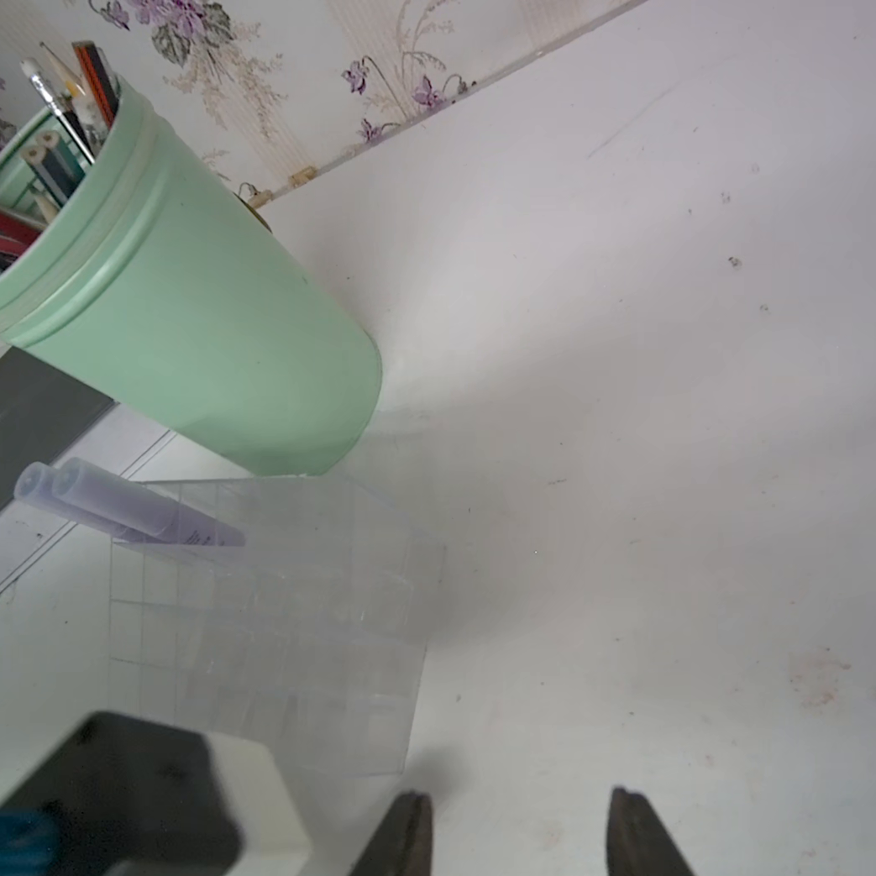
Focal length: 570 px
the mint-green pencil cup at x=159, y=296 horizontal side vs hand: left
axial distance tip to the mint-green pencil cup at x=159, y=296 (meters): 0.16
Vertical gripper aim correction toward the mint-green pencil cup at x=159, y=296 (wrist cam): up
